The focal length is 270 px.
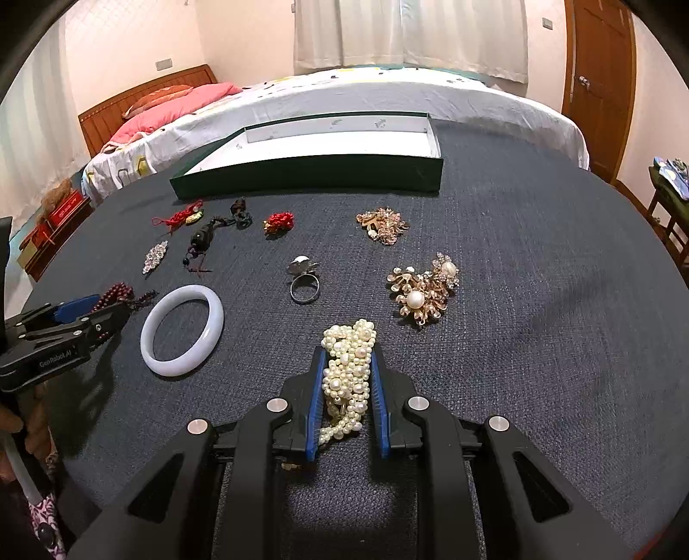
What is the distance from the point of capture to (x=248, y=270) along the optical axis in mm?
182

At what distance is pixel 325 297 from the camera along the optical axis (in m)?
0.158

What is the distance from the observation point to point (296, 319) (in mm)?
150

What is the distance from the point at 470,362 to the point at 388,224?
11.4cm

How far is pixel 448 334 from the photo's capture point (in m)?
0.132

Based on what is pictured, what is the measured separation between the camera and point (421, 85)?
1.402 ft

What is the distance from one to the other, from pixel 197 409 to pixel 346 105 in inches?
24.16

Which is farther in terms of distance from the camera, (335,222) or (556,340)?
(335,222)

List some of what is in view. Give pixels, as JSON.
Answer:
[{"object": "pearl bracelet", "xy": [349, 371]}]

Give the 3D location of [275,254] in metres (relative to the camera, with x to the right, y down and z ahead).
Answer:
(-0.054, -0.025, 0.190)

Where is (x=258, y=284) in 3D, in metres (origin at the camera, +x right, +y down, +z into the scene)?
(-0.060, -0.003, 0.172)

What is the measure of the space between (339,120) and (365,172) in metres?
0.220

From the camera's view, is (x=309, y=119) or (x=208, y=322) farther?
(x=309, y=119)

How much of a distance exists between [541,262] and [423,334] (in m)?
0.116

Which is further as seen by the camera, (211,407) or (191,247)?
(191,247)

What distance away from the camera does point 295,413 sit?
7.5 cm

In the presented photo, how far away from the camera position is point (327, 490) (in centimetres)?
8.8

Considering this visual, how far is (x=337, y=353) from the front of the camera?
11.9cm
